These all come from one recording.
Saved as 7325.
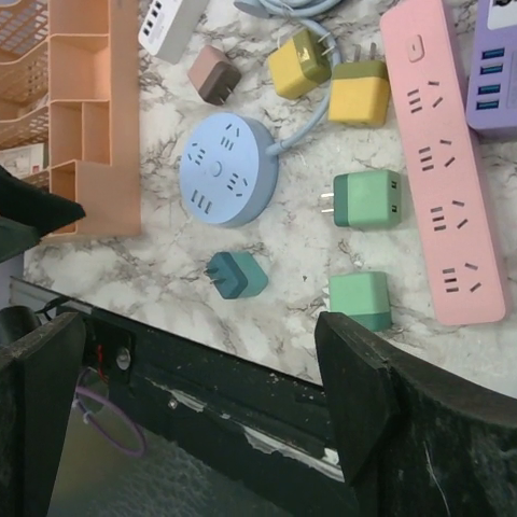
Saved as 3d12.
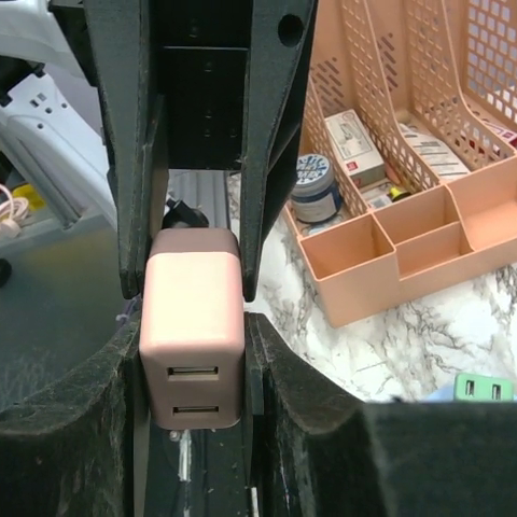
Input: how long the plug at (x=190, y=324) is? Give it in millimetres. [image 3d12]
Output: 56
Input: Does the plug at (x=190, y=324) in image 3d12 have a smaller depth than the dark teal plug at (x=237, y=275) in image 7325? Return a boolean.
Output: True
